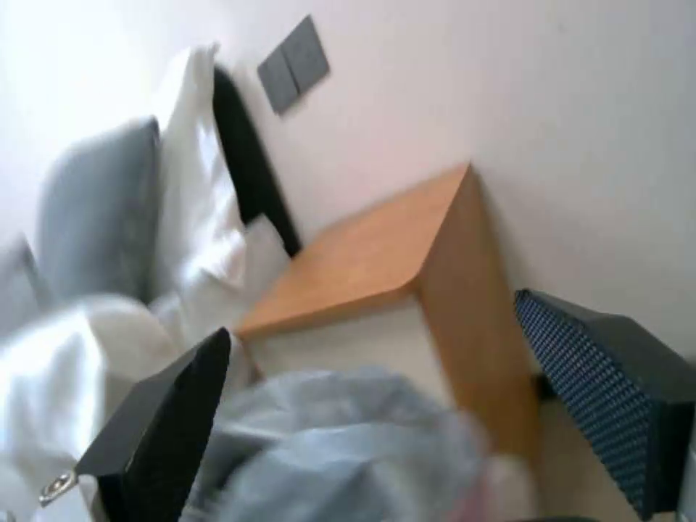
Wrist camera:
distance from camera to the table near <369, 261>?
The depth is 55.0 cm.
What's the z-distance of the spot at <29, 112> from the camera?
139.4 cm.
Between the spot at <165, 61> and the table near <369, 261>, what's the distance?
They're about 77.4 cm apart.
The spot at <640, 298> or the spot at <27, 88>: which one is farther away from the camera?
The spot at <27, 88> is the more distant one.
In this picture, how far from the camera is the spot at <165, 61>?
Looks like 94.6 cm.
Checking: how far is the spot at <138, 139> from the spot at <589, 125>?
Roughly 84.9 cm.
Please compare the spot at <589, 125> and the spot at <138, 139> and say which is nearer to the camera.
The spot at <589, 125> is closer to the camera.
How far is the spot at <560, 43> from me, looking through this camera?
The camera is 54.5 cm from the spot at <560, 43>.
